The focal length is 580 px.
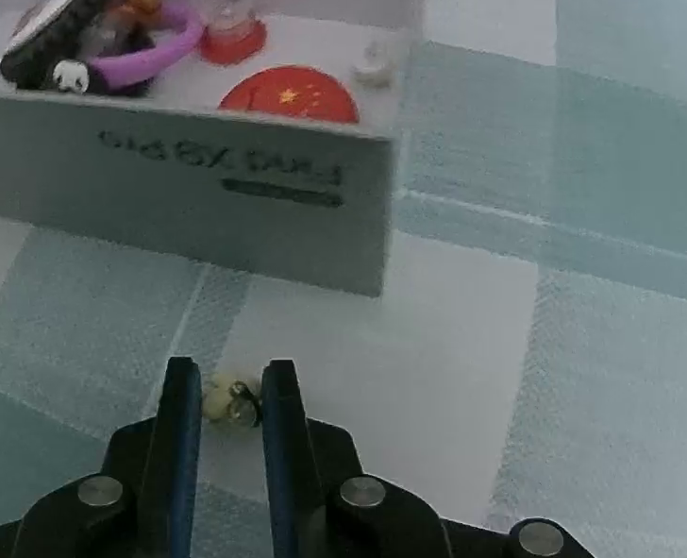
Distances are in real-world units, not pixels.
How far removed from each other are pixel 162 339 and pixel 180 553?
7.5 cm

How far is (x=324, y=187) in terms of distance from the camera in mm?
103

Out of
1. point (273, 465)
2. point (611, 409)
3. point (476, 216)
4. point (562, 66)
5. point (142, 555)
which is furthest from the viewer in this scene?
point (562, 66)

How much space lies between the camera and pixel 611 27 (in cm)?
18.0

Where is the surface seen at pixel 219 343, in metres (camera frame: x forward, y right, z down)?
(0.140, -0.030, 0.016)

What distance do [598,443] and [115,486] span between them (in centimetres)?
10.7

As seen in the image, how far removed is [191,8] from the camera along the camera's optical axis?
173 mm

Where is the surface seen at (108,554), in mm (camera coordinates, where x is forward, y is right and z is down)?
(68, -30, 38)

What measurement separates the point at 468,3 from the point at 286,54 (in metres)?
0.069

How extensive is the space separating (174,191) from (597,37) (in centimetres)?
15.4

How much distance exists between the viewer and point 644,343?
0.135m

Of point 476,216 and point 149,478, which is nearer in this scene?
point 149,478

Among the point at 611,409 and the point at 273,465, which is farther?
the point at 611,409

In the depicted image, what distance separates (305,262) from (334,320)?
17 millimetres

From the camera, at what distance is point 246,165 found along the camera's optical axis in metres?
0.101

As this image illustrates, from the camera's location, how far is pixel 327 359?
0.452ft

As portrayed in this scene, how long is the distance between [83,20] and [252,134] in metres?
0.098

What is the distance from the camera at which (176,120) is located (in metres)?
0.092

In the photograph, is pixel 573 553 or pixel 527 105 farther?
pixel 527 105

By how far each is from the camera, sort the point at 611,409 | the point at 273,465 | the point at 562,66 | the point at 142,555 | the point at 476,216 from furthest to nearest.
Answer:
the point at 562,66 > the point at 476,216 > the point at 611,409 > the point at 273,465 > the point at 142,555

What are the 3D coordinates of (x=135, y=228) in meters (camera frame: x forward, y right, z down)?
(0.138, -0.051, -0.012)

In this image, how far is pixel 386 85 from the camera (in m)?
0.167

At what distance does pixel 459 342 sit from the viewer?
0.138 metres
